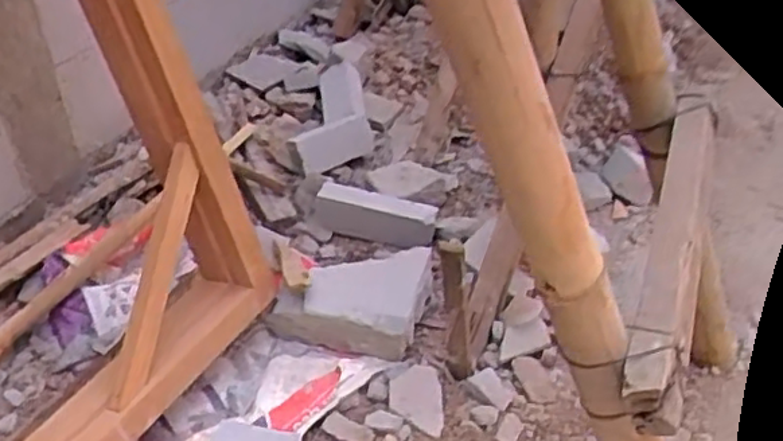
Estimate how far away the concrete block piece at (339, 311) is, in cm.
124.5
